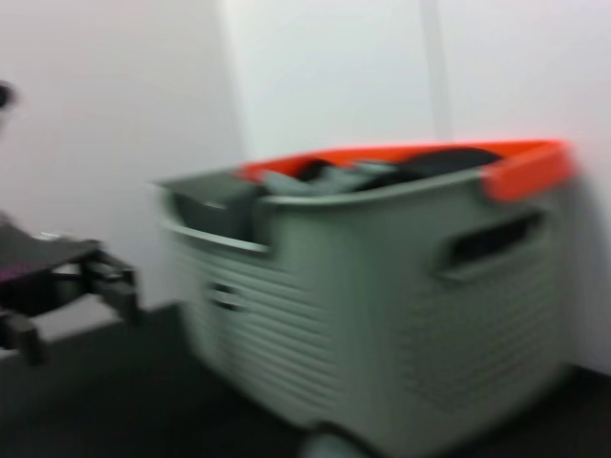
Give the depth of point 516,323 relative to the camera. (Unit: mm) 427
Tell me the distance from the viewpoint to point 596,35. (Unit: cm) 41.8
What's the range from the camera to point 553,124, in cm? 45.6
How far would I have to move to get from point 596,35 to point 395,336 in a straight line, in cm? 26.1
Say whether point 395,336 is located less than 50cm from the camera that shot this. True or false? True
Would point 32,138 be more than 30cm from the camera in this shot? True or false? True
